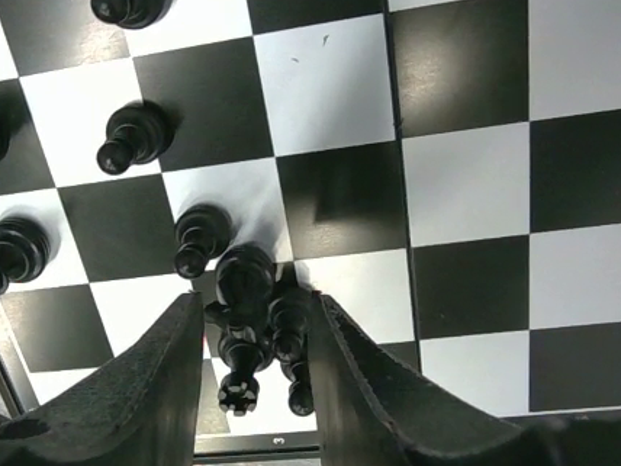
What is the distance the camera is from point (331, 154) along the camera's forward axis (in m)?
0.166

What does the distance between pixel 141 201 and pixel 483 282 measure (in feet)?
0.326

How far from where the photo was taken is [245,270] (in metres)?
0.169

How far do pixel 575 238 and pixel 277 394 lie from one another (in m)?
0.100

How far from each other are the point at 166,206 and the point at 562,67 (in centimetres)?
10.8

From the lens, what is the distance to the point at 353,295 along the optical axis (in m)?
0.184

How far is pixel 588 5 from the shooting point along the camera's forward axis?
14.8 centimetres

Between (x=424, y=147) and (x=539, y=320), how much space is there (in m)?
0.064

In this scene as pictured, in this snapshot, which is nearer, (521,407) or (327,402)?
(327,402)

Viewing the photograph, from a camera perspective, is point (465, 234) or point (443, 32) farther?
point (465, 234)

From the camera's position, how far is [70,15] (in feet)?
0.497

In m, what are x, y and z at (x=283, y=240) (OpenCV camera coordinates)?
(-0.008, 0.002, 0.177)

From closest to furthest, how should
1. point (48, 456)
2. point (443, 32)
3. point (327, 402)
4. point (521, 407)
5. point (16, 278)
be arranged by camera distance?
1. point (48, 456)
2. point (327, 402)
3. point (443, 32)
4. point (16, 278)
5. point (521, 407)

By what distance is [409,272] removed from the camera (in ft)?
0.592

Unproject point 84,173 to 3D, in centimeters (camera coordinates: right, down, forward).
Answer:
(-6.3, -1.7, 17.0)

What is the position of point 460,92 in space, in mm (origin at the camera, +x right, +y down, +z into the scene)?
(37, -35, 158)

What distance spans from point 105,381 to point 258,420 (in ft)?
0.406

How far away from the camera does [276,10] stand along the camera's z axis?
0.150m

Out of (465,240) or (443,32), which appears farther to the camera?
(465,240)

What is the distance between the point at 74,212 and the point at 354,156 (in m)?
0.081

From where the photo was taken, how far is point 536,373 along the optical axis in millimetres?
194

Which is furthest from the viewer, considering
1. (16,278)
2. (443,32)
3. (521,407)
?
(521,407)

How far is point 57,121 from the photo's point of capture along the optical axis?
16.4cm
